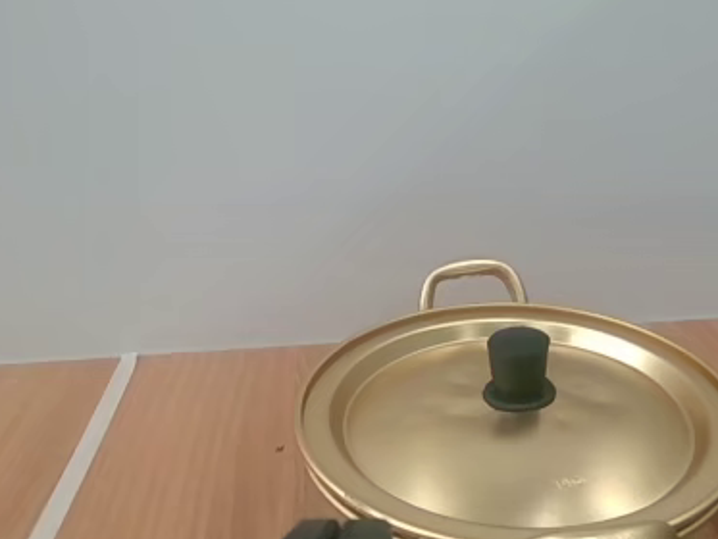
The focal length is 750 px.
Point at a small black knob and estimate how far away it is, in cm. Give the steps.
Pixel: (518, 387)
Endpoints: (519, 328), (519, 410)
Size in the image = 410 - 328 = 82 px
Physical size ≈ 3.1 cm
Depth = focal length · physical size / size in the image = 750 · 3.1 / 82 = 28.4 cm
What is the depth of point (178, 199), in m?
0.439
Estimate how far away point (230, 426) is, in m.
0.415
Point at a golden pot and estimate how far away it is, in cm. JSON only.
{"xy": [543, 451], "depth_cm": 26.4}
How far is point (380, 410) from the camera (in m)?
0.294
